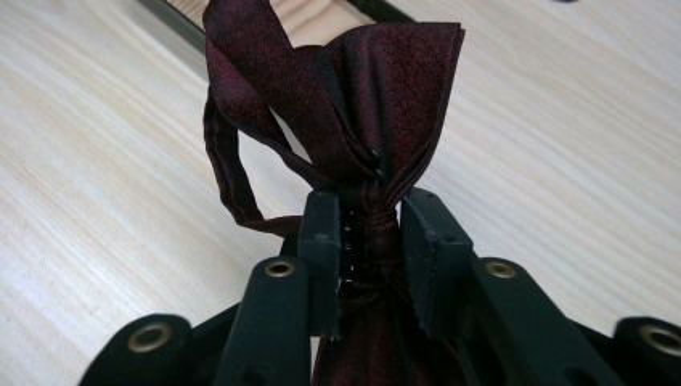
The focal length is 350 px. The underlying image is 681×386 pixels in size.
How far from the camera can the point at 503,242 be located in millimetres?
207

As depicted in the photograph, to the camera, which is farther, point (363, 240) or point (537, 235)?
point (537, 235)

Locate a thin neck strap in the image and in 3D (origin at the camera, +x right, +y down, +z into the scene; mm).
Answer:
(228, 185), at (-44, -3, 138)

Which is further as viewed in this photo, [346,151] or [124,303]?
[124,303]

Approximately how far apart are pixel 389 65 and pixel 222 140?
0.067m

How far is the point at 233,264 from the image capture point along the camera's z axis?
192mm

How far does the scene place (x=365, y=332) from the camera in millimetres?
90

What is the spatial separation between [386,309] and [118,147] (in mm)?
195

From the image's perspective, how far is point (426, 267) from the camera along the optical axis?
0.078 m

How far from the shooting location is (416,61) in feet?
0.306

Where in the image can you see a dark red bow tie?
[378, 97]

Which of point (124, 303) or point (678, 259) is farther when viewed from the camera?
point (678, 259)

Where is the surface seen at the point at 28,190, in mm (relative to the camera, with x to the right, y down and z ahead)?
(-177, -1, 197)

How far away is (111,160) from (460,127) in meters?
0.217

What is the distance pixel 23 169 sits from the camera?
20.1cm

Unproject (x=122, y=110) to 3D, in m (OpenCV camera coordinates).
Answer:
(-0.136, -0.051, 0.217)

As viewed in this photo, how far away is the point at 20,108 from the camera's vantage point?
0.701ft

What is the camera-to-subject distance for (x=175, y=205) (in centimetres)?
20.0

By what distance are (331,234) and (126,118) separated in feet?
0.649
